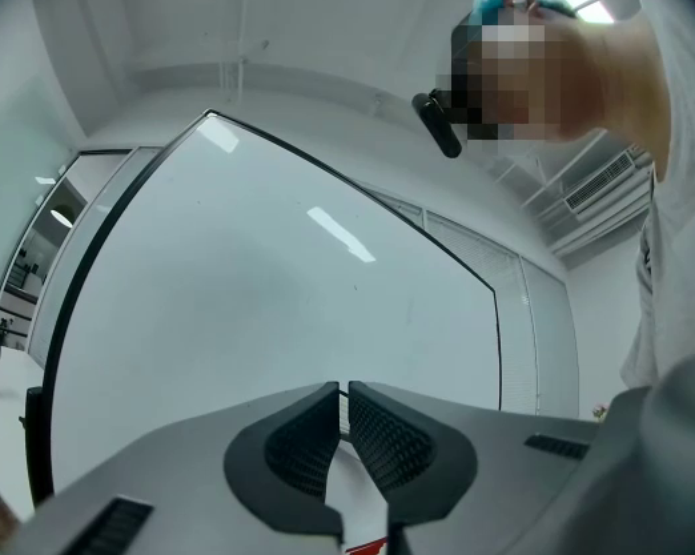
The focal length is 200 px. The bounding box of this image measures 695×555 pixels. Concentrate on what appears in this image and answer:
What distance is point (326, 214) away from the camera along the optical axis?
0.397 m

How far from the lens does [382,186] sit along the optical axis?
4.455 feet

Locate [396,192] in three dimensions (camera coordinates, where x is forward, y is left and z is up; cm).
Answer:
(137.5, -34.8, 61.4)

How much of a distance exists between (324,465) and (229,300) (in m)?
0.240

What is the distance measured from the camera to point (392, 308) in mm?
418

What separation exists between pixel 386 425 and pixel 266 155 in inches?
18.10

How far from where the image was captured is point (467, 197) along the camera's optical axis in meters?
1.645

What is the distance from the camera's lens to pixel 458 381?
1.592 feet

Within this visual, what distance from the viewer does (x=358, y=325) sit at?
358mm

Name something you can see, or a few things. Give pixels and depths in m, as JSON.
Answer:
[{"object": "whiteboard", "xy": [278, 297], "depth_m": 0.294}]

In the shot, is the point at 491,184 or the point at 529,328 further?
the point at 491,184

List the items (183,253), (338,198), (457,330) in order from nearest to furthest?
(183,253) < (338,198) < (457,330)

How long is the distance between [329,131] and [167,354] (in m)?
1.812

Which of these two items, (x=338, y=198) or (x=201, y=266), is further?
(x=338, y=198)

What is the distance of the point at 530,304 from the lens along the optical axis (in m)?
1.393

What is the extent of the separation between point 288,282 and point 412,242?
0.365m

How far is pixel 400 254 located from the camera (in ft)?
1.600

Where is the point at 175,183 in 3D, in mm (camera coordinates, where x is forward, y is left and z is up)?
(247, 273, 155)
